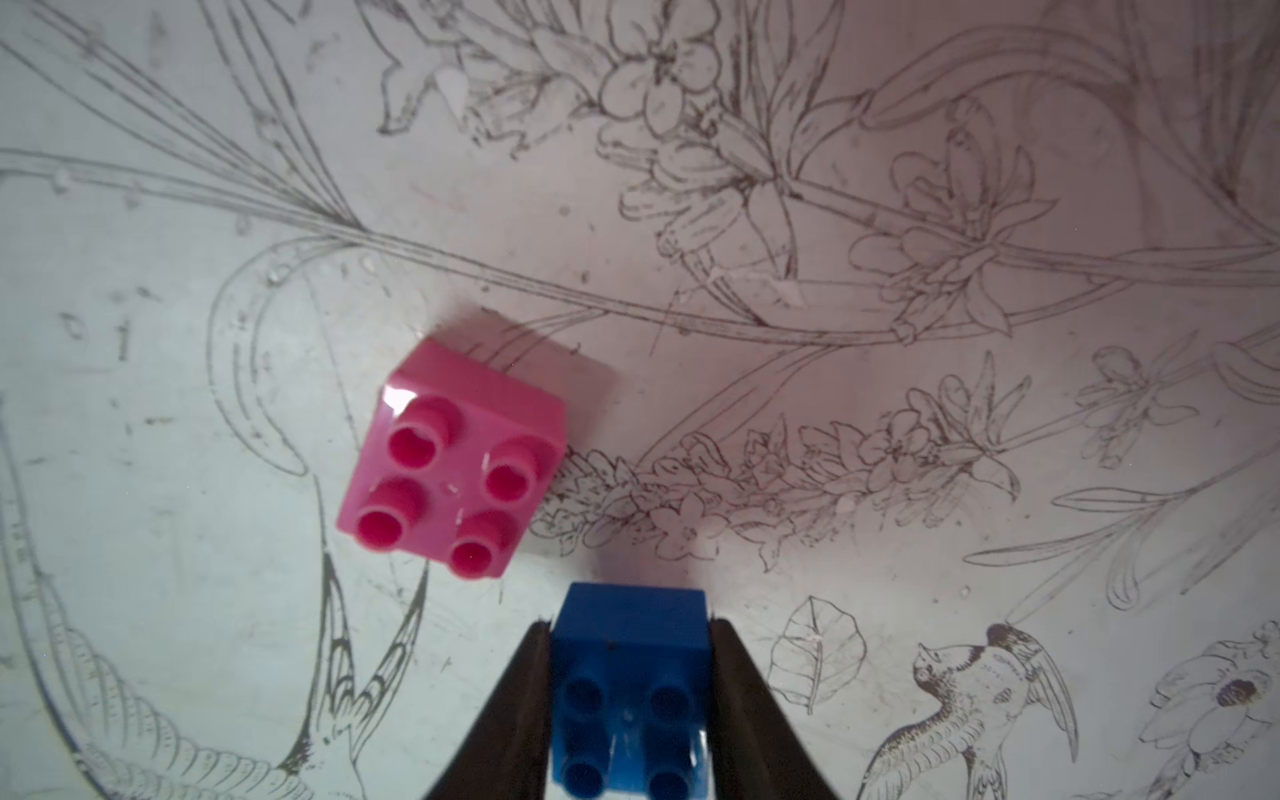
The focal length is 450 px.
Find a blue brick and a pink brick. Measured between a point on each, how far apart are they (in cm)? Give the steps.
Blue brick: pixel (629, 635), depth: about 8.4 cm
Pink brick: pixel (464, 443), depth: about 7.9 cm
Gap in the image plane: about 4.5 cm
Depth gap = 8.4 - 7.9 = 0.5 cm
Straight-line distance = sqrt(gap in the image plane^2 + depth gap^2) = sqrt(4.5^2 + 0.5^2) = 4.5 cm
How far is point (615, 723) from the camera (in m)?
0.08
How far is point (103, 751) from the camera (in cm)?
11.5
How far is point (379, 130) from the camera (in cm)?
7.7
